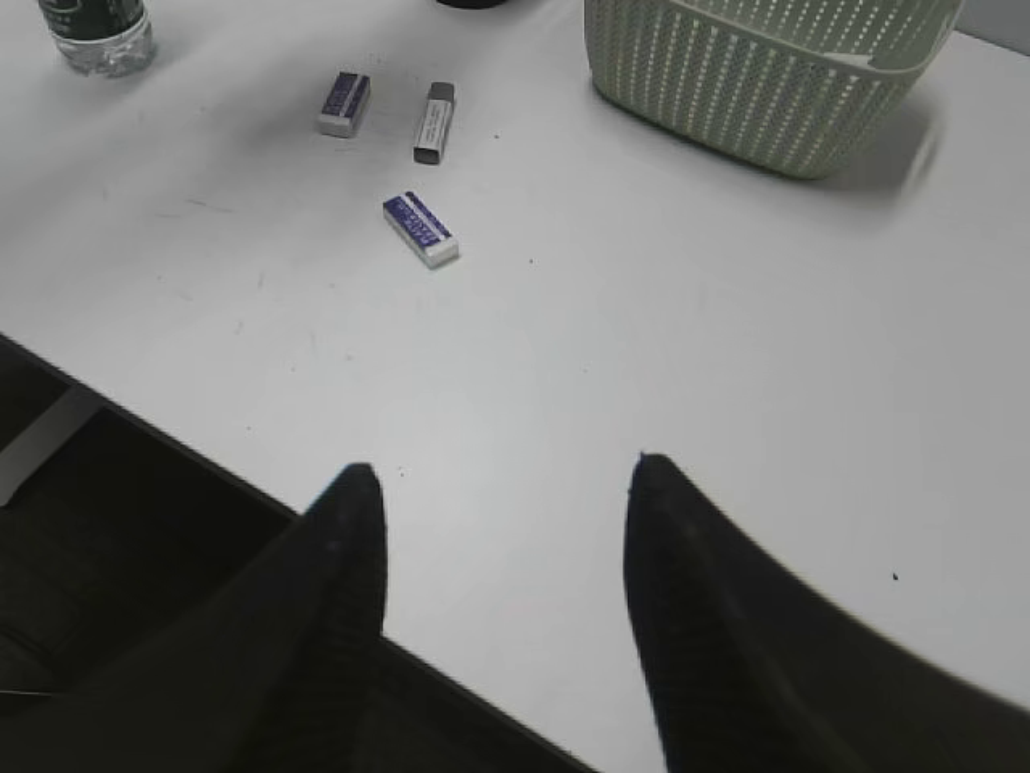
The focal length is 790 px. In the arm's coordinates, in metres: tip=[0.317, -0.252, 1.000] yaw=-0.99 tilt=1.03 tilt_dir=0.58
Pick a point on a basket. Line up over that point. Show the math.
Basket: pixel (773, 97)
Going straight down, the gripper lands at: (496, 752)
Offset right in the picture ≈ 0.154 m
Offset up in the picture ≈ 0.318 m
Picture right, in the arm's axes = (cos(yaw), sin(yaw)) = (cos(-0.99), sin(-0.99)) = (0.549, -0.836)
Picture up, in the arm's axes = (-sin(yaw), cos(yaw)) = (0.836, 0.549)
Move = offset right × picture right + offset up × picture up = 0.154 × (0.549, -0.836) + 0.318 × (0.836, 0.549) = (0.350, 0.046) m
Goal = tip + move = (0.317, -0.252) + (0.350, 0.046) = (0.667, -0.206) m
Length of the move = √(0.350² + 0.046²) = 0.353 m
Lined up before moving (within 0.02 m)? 0.353 ≥ 0.02, so no
